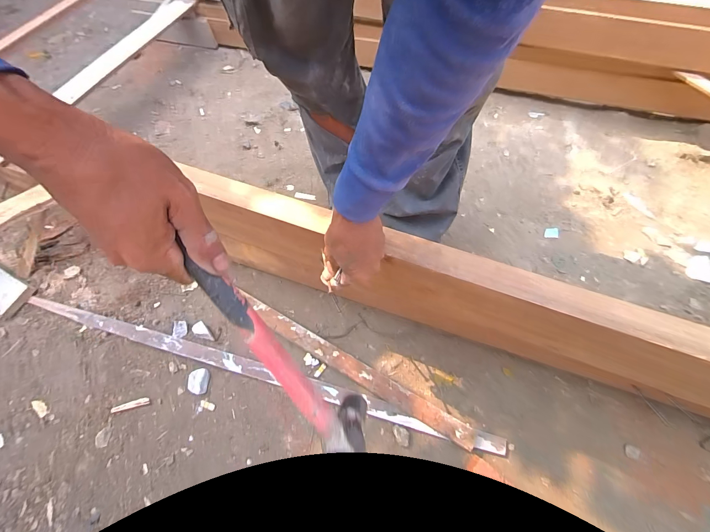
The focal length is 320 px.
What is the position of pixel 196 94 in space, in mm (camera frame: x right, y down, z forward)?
(-547, -594, 1110)

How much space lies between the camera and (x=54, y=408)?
24.53 inches

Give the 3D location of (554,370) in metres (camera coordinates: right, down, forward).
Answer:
(0.390, 0.204, 0.628)

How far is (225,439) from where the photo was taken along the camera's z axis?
60.0 centimetres

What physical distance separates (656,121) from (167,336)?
141.3 centimetres

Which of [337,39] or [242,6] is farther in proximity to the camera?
[337,39]

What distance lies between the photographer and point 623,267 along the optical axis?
72.7 cm

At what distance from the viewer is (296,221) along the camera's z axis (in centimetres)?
51.3

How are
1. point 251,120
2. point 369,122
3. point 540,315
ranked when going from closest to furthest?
1. point 369,122
2. point 540,315
3. point 251,120

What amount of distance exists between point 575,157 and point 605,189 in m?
0.136

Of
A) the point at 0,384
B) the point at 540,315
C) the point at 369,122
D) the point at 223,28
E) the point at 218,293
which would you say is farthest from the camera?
the point at 223,28

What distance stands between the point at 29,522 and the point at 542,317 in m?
0.871

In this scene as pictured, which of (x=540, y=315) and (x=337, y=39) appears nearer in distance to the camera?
(x=540, y=315)

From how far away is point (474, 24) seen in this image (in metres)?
0.201

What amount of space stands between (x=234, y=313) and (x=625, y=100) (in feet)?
4.342

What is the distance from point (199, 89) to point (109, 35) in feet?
2.162

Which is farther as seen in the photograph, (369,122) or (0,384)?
(0,384)

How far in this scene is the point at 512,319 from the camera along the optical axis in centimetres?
47.5

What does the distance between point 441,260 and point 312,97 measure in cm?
34.9

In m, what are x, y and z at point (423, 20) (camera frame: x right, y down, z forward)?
(0.046, -0.163, 0.214)

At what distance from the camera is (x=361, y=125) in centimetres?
31.0

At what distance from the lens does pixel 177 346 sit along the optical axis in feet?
2.228

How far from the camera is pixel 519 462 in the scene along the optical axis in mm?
553
